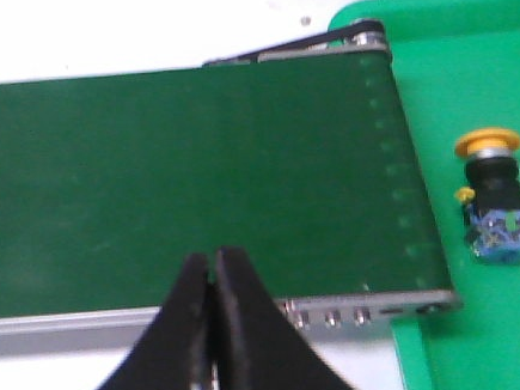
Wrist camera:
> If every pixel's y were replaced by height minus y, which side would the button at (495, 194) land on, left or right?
Right.
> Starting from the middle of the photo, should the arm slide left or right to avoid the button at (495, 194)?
Left.
